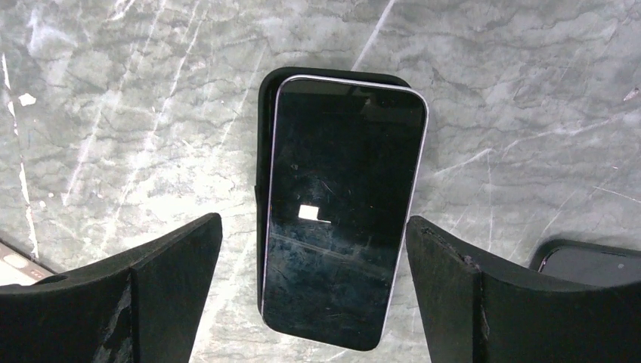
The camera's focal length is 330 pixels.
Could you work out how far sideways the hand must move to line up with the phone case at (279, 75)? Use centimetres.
About 1.8 cm to the left.
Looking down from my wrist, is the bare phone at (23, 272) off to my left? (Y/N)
Y
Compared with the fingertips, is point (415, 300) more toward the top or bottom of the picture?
Point (415, 300) is closer to the bottom edge than the fingertips.
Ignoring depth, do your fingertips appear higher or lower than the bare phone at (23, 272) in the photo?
The fingertips are higher in the photo.
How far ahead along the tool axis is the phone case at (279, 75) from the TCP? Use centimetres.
6.1 cm.
